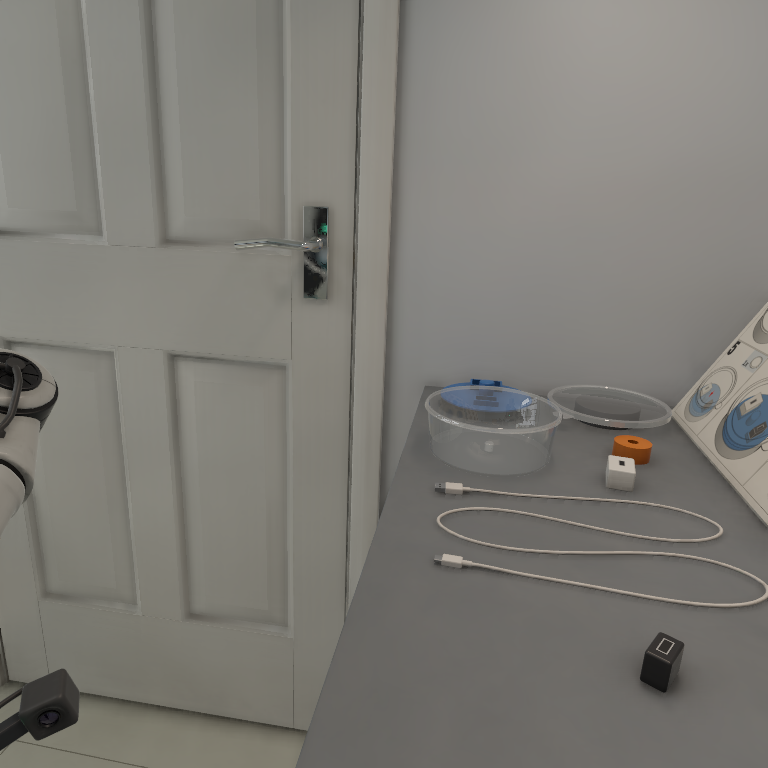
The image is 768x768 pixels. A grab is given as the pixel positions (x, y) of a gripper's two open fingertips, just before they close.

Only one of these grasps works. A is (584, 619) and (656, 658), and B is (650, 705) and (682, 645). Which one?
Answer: B

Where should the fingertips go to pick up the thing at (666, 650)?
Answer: [[630, 654], [693, 686]]

